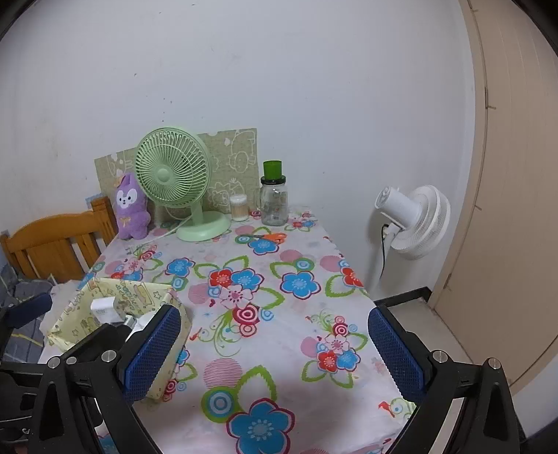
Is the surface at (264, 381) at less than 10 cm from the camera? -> Nope.
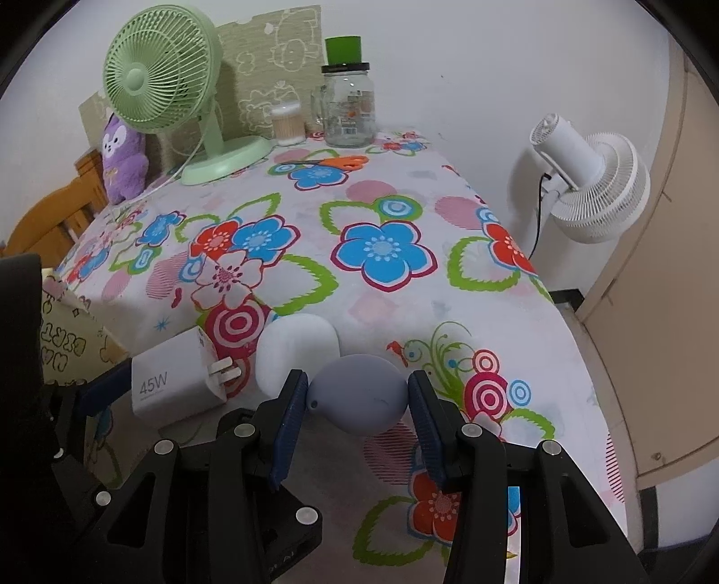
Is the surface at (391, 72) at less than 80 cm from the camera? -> Yep.
